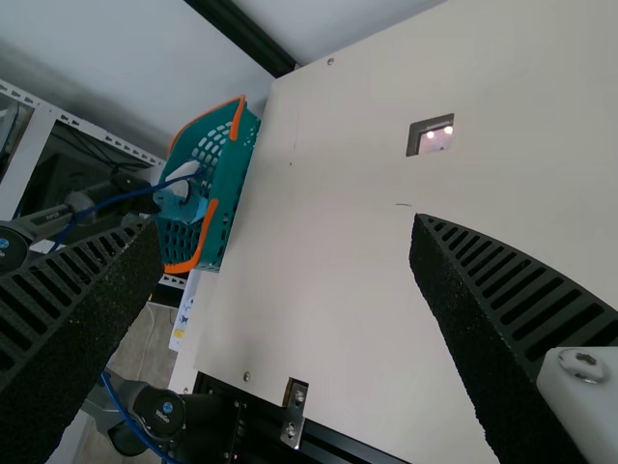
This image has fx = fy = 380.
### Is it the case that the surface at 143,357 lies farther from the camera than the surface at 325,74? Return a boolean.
true

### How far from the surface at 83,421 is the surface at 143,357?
roughly 31.8 inches

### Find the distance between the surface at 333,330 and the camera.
roughly 19.5 inches

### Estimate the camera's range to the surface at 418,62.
roughly 21.6 inches

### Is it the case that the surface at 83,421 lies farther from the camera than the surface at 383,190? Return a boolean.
true

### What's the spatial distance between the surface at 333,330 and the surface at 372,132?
roughly 11.5 inches

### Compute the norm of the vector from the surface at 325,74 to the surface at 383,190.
roughly 11.7 inches

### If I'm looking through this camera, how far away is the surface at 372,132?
roughly 22.3 inches

